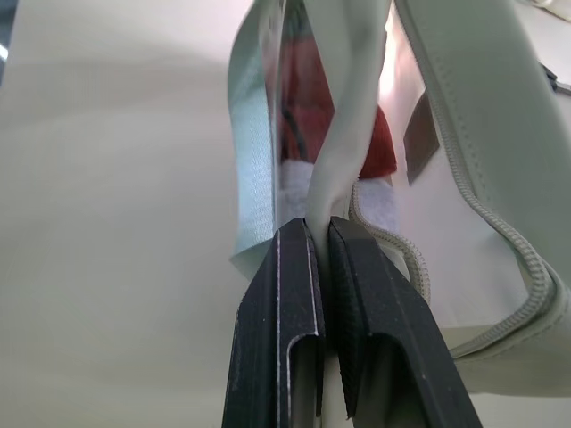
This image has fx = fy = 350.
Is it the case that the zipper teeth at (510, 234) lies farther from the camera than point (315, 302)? Yes.
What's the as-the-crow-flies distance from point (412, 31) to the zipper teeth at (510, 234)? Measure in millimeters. The distance is about 75 mm.
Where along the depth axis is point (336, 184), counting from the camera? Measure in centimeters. Roughly 8.9 cm.
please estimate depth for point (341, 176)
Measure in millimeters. It's 90 mm away.
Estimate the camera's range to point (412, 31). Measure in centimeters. It's 11.8 cm away.
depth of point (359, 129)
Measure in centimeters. Approximately 9.1 cm.
